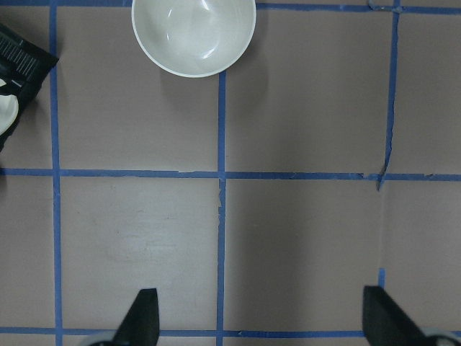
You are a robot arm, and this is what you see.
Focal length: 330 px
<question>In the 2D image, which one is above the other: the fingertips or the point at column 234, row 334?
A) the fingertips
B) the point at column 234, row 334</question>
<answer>A</answer>
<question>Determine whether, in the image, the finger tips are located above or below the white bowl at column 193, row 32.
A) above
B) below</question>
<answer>B</answer>
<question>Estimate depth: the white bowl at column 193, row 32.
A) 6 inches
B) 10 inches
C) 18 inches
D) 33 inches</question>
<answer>C</answer>
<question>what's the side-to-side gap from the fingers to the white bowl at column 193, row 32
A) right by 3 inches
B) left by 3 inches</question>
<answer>B</answer>
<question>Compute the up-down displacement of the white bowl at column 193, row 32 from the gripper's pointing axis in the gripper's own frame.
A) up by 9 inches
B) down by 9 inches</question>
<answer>A</answer>
